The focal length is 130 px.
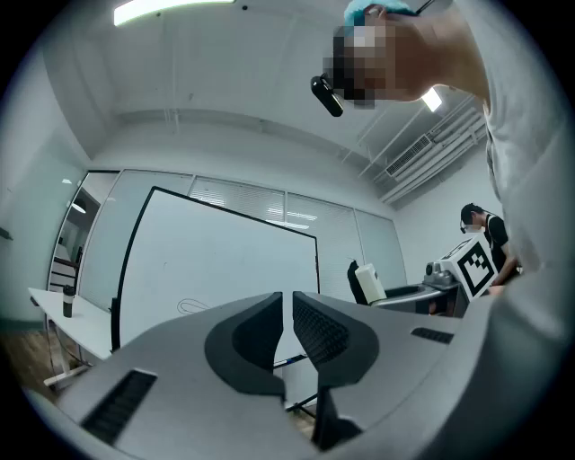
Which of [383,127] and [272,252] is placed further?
[383,127]

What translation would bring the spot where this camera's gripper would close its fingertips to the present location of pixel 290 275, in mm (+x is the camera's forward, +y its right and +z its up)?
(756, 21, -257)

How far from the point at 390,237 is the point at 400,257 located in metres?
0.41

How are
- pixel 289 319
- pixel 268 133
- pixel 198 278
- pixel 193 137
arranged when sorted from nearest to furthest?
1. pixel 198 278
2. pixel 289 319
3. pixel 193 137
4. pixel 268 133

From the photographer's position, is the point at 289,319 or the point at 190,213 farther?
the point at 289,319

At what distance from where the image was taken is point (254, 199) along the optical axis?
4.815 ft

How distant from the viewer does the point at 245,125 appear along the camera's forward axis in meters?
1.86

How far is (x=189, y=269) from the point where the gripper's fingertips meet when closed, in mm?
640

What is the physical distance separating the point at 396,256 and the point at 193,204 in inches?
108.79

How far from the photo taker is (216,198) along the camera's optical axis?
1.34 meters

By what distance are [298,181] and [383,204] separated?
1.82 metres

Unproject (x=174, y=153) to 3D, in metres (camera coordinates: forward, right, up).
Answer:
(1.326, -1.435, 0.970)

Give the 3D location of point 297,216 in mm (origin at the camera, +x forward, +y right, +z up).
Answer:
(1548, 133, 141)

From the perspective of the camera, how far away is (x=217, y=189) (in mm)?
1375

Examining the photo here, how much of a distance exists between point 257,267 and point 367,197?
2.29 metres

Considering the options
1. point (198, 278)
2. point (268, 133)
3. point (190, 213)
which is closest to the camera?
point (198, 278)

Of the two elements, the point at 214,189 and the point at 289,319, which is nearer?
the point at 289,319

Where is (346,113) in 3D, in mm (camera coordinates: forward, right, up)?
(1531, 872, 1668)

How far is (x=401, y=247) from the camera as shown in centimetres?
207.1

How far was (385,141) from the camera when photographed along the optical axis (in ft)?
6.07

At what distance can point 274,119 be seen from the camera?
162.7cm

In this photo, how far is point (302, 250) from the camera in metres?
1.01

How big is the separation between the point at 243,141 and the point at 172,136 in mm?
1088

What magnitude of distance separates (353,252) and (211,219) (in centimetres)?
158.9

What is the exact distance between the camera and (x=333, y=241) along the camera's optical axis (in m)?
1.56

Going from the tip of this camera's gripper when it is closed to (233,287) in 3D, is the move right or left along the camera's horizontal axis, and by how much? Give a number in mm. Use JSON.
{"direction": "left", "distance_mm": 278}

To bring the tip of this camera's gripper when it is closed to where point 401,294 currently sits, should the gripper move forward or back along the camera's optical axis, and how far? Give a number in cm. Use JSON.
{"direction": "forward", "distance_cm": 7.0}
